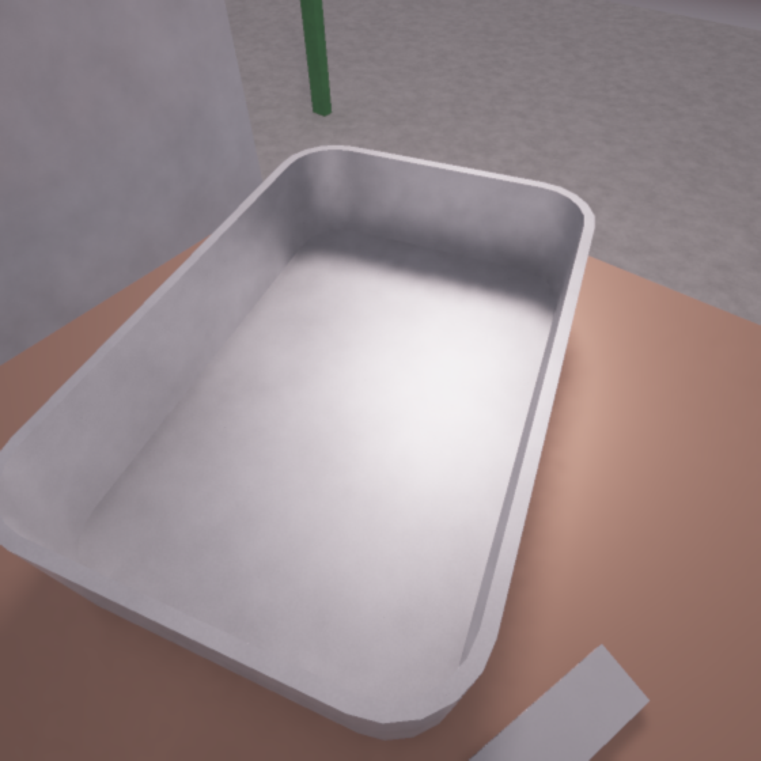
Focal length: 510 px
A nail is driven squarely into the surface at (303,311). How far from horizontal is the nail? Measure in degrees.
90

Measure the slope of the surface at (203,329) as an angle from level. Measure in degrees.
90

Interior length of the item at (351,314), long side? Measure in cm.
29.1

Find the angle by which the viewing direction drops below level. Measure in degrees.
52

